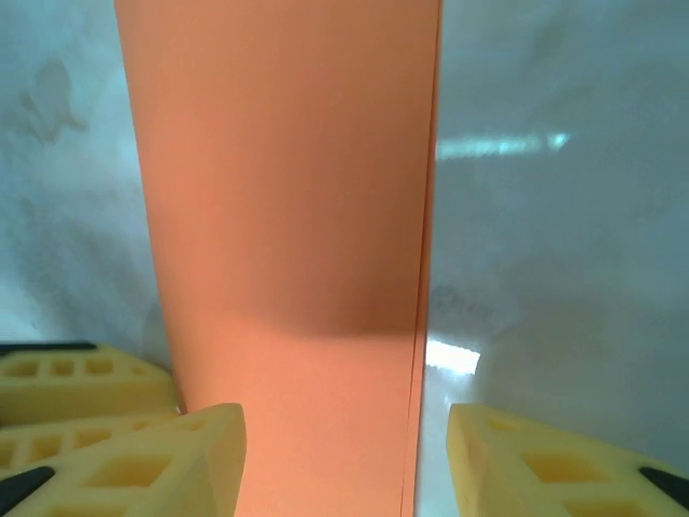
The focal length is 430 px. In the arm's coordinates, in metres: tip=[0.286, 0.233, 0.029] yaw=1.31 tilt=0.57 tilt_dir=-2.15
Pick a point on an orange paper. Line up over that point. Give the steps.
Orange paper: pixel (283, 112)
Where the gripper would land: (386, 381)
Gap right in the image ≈ -0.028 m
Gap up in the image ≈ 0.067 m
Image right, in the arm's axes = (cos(yaw), sin(yaw)) = (cos(1.31), sin(1.31)) = (0.258, 0.966)
Image up, in the arm's axes = (-sin(yaw), cos(yaw)) = (-0.966, 0.258)
Move = gap right × image right + gap up × image up = -0.028 × (0.258, 0.966) + 0.067 × (-0.966, 0.258) = (-0.072, -0.010) m
Target = tip + move = (0.286, 0.233) + (-0.072, -0.010) = (0.214, 0.223) m
Distance to move = √((-0.072)² + (-0.010)²) = 0.073 m
Lined up to begin with (within 0.02 m)? 0.073 ≥ 0.02, so no
